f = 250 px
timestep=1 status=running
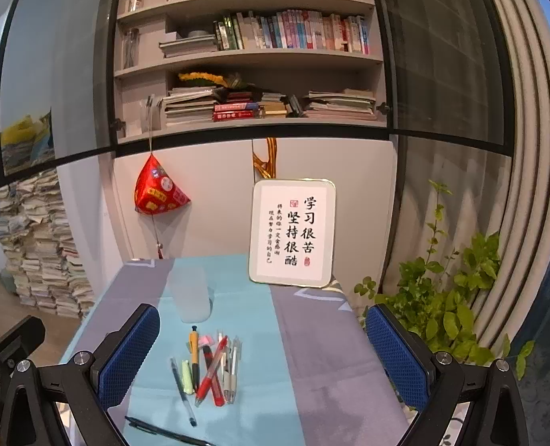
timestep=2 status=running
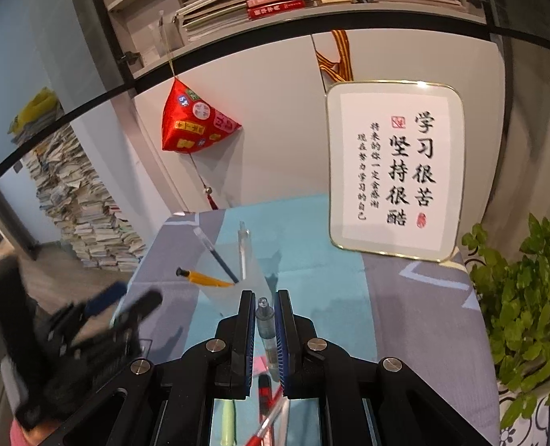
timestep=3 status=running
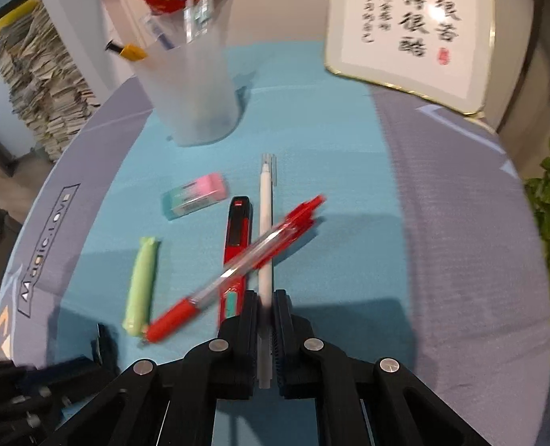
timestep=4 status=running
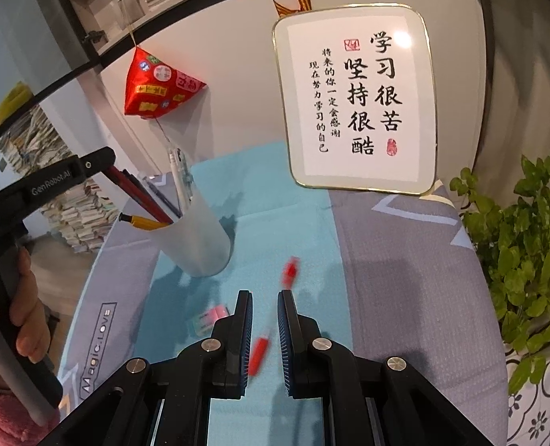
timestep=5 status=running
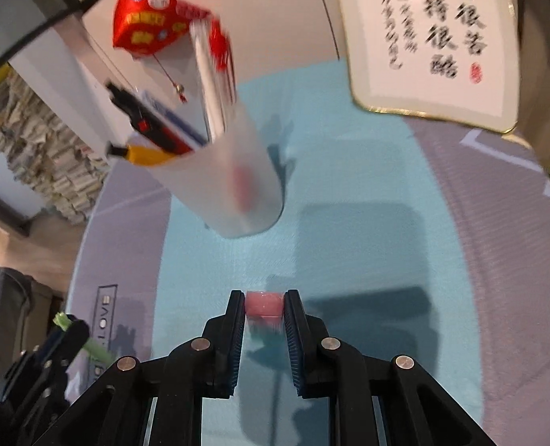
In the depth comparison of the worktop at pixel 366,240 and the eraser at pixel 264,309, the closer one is the eraser.
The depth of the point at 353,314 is fourteen centimetres.
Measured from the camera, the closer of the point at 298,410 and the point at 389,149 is the point at 298,410.
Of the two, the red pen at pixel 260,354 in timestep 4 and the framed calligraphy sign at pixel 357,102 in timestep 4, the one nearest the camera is the red pen.
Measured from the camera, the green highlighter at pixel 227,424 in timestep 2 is twenty centimetres away.
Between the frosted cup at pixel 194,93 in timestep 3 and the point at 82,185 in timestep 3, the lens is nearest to the frosted cup at pixel 194,93 in timestep 3.
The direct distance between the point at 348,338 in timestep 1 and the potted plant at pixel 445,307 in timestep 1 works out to thirty-six centimetres.
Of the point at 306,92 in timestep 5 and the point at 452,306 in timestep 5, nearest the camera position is the point at 452,306 in timestep 5.
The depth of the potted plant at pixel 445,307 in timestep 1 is fifty-two centimetres.
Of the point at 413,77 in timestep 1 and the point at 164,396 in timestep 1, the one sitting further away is the point at 413,77 in timestep 1.
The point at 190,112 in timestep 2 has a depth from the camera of forty-nine centimetres.
